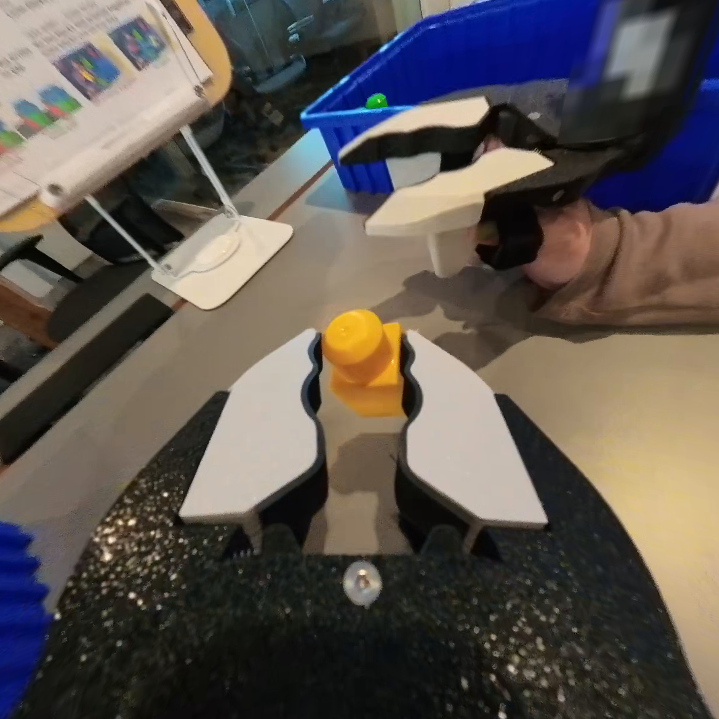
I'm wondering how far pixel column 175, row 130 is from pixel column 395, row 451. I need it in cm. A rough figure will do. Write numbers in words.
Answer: Forty-four centimetres
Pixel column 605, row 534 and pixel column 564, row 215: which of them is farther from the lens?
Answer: Pixel column 564, row 215
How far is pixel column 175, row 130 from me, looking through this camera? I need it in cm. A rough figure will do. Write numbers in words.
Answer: Thirty-eight centimetres
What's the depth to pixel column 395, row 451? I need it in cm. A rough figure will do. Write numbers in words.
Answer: Twenty-three centimetres
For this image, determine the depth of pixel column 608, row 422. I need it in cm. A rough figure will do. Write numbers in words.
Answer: Nineteen centimetres
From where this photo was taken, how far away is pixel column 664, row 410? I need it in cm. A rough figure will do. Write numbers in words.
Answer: Nineteen centimetres
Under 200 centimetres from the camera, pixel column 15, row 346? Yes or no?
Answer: No
